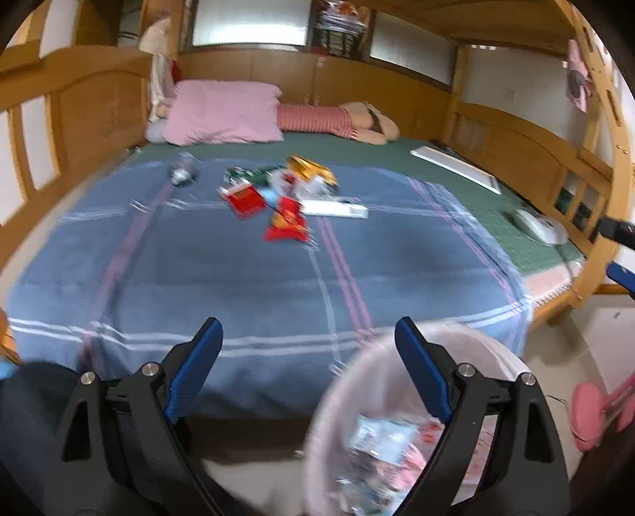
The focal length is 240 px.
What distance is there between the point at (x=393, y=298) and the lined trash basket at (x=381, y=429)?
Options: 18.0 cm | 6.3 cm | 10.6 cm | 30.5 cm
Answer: 18.0 cm
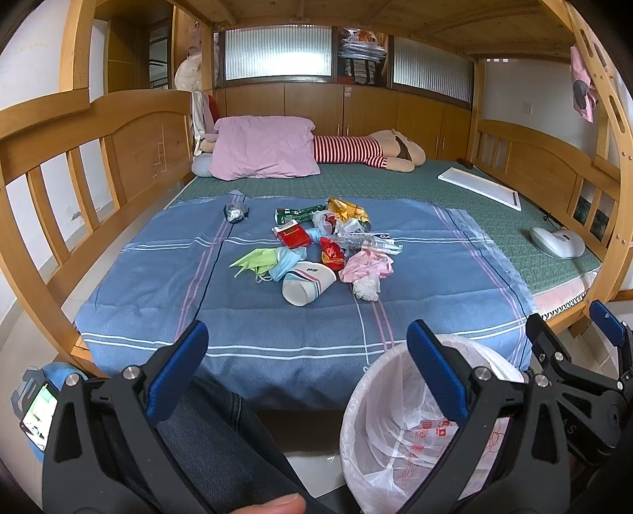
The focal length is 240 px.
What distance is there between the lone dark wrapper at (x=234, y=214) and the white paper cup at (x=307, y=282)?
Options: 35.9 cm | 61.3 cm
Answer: 35.9 cm
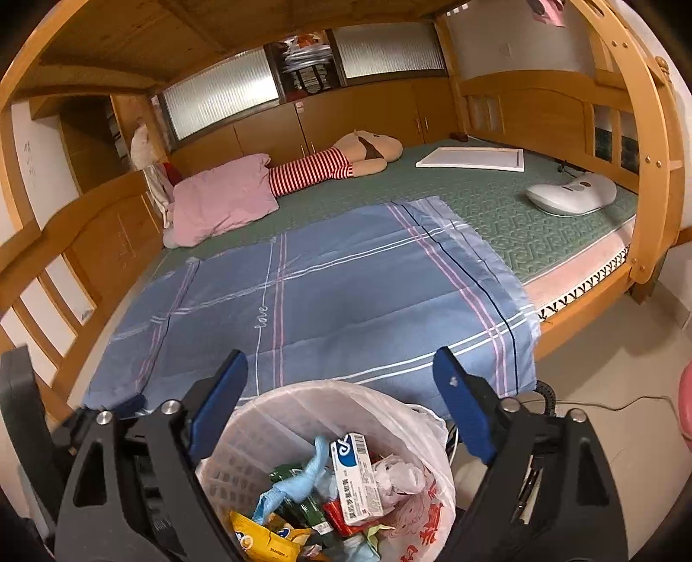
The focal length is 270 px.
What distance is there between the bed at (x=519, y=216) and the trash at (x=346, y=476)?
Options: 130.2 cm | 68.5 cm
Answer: 68.5 cm
